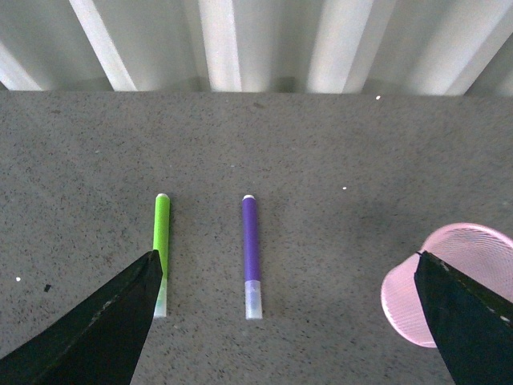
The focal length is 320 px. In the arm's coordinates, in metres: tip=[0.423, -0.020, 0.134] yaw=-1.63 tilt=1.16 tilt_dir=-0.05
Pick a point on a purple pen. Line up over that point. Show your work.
Purple pen: at (252, 269)
Spot straight below the gripper: (265, 371)
Offset right in the image ~ -0.013 m
Offset up in the image ~ 0.089 m
Image right, in the arm's axes = (cos(yaw), sin(yaw)) = (cos(-1.63), sin(-1.63)) = (-0.059, -0.998)
Image up, in the arm's axes = (-sin(yaw), cos(yaw)) = (0.998, -0.059)
Move = offset right * image right + offset up * image up = -0.013 * (-0.059, -0.998) + 0.089 * (0.998, -0.059) = (0.090, 0.008) m
Target = tip + move = (0.423, -0.020) + (0.090, 0.008) = (0.513, -0.012) m
Distance to move = sqrt(0.090**2 + 0.008**2) = 0.090 m
Lined up before the move (within 0.02 m)? 0.090 >= 0.02, so no
